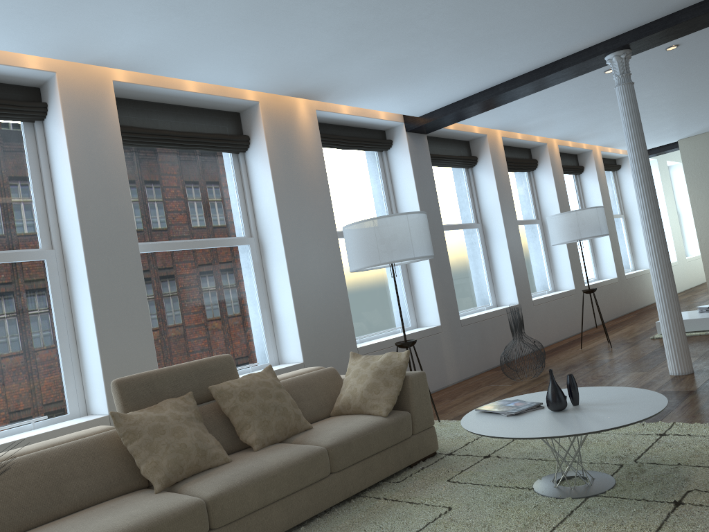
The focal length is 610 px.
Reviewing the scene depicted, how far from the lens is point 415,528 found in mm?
2954

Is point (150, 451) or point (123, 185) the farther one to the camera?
point (123, 185)

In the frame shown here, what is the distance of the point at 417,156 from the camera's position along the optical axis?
23.1 ft

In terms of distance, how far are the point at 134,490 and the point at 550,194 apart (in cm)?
814

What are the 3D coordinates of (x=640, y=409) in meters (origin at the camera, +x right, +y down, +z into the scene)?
(1.34, 0.68, 2.89)

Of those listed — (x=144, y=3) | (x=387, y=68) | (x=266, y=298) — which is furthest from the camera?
(x=266, y=298)

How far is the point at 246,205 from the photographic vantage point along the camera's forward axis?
5.59 metres

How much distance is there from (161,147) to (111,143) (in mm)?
656

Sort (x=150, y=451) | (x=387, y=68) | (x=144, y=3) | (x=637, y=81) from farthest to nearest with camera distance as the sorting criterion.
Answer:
(x=637, y=81)
(x=387, y=68)
(x=144, y=3)
(x=150, y=451)

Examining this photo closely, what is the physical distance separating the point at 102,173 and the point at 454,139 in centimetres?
514

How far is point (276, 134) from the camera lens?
18.1ft

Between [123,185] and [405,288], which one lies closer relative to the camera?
[123,185]

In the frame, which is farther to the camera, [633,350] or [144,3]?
[633,350]

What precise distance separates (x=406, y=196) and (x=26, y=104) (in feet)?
13.2

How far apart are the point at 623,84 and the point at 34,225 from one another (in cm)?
495

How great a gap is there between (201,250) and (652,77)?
17.5ft

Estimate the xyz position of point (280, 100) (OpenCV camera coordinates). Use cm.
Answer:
(-68, -152, 561)

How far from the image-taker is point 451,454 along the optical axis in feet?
13.4

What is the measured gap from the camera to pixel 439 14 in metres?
4.28

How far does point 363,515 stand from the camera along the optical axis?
10.6ft

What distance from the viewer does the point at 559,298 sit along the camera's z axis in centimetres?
910

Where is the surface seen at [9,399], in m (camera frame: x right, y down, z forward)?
(-2.21, 0.85, 3.93)

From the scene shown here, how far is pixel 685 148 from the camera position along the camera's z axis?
11.5m
